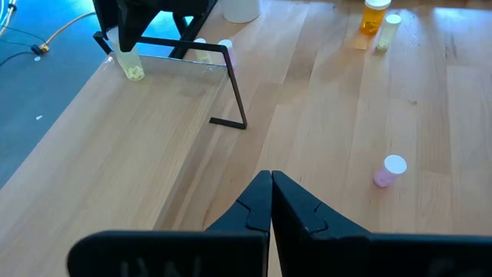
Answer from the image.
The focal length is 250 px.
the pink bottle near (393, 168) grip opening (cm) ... 2.4
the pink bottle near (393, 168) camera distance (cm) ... 31.3
